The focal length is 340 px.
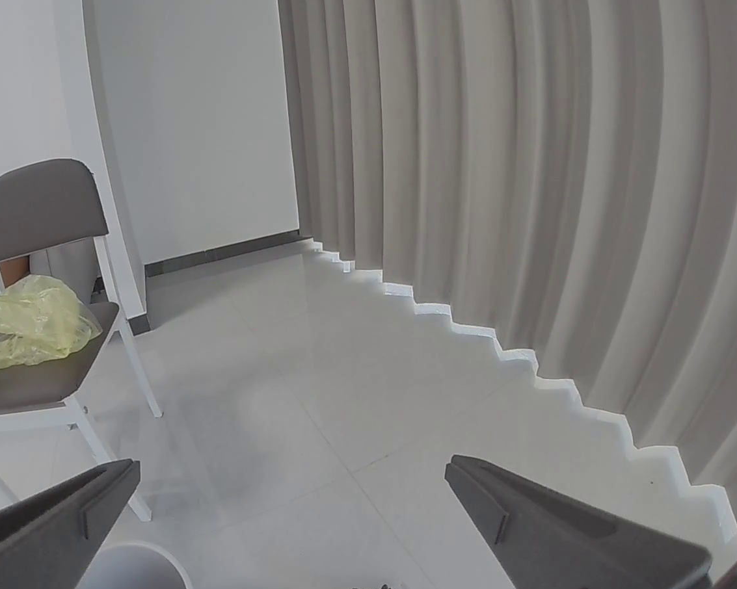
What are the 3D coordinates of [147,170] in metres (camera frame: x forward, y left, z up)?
(1.635, 1.272, 0.758)

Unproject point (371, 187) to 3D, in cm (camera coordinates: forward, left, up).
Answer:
(163.7, -2.7, 52.5)

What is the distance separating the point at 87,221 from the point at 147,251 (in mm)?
1441

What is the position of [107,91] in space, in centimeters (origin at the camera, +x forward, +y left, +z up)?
(132.4, 139.2, 116.7)

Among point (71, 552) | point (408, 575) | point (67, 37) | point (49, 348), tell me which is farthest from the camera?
point (67, 37)

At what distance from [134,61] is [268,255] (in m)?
1.50

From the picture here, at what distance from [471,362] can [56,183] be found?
1.37m

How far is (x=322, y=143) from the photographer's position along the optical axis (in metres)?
1.83

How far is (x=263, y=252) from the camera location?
7.441 ft

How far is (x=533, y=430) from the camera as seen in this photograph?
0.93m

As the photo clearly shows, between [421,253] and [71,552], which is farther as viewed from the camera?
[421,253]

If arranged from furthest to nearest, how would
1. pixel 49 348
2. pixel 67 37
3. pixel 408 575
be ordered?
1. pixel 67 37
2. pixel 408 575
3. pixel 49 348

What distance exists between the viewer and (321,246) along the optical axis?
2.18 m

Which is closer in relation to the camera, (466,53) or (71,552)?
(71,552)

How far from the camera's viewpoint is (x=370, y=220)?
1723 millimetres

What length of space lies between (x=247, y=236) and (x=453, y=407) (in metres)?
1.77

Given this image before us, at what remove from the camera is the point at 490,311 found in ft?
4.30

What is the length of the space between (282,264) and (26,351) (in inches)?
67.16

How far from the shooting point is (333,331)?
1.39 meters

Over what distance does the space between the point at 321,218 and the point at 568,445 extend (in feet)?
5.94

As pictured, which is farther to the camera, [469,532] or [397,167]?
[397,167]

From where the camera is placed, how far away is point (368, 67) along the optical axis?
1373 mm

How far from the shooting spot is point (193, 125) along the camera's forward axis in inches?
67.14
